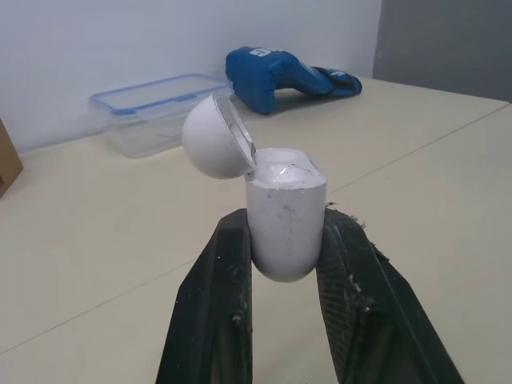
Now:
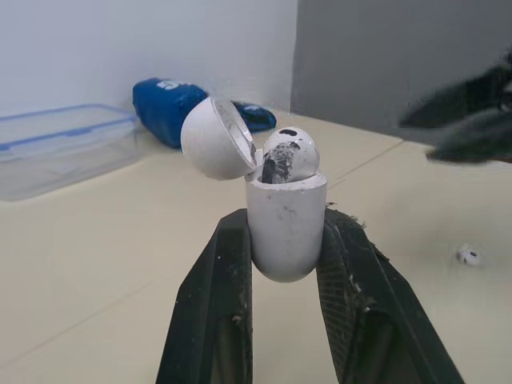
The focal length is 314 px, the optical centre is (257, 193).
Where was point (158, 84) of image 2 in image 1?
[251, 52]
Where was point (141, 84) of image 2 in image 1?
[233, 53]
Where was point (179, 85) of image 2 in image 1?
[271, 52]
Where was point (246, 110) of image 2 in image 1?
[332, 75]
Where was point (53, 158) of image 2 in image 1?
[164, 121]
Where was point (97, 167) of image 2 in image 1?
hidden
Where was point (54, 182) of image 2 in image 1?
[164, 144]
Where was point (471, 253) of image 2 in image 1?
out of view
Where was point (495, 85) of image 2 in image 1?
out of view
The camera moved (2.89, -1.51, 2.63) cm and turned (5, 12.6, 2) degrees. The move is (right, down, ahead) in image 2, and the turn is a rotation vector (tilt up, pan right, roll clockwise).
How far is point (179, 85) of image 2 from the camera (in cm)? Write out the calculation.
Match in image 1: (271, 52)
Lens distortion: small
With the camera's turn undone = (271, 52) rotated by (-5, -12.6, -2) degrees = (198, 83)
Disparity in x = 198 - 179 = 19 px
Pixels from centre = 198 - 257 = -59 px
Depth = (focal length · move right - pixels from centre · move ahead) / disparity = (314 · 2.89 - (-59) · 2.63) / 19 = (907.46 - (-155.17)) / 19 = 1062.63 / 19 = 55.9 cm
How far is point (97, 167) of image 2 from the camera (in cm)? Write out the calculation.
Match in image 1: hidden, so can't triangulate
Estimated depth ≈ 47.2 cm
